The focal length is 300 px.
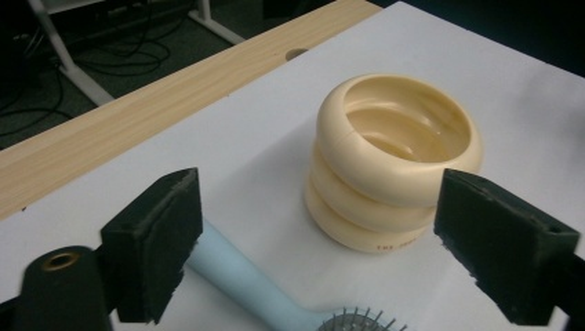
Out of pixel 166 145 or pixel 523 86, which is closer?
pixel 166 145

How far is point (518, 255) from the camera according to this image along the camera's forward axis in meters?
0.066

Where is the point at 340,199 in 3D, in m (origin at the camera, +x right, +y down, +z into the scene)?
(0.030, 0.021, 0.189)

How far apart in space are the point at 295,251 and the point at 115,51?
1649mm

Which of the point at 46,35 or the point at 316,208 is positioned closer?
the point at 316,208

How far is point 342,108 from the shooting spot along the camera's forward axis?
179mm

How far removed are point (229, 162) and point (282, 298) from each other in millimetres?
130

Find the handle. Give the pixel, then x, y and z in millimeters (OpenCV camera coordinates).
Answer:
(242, 276), at (-32, 70, 189)

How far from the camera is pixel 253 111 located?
0.316m

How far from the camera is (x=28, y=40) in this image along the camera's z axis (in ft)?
4.275

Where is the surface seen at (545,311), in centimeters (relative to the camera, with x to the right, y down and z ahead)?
(5.4, 3.1, 6.4)

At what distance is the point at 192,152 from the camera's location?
27.3cm

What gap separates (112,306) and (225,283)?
0.442 ft

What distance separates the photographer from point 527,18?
502mm

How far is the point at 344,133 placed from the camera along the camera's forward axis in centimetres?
16.7

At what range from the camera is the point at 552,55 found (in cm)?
50.3

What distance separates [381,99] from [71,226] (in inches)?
9.67

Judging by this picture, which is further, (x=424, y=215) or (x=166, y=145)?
(x=166, y=145)
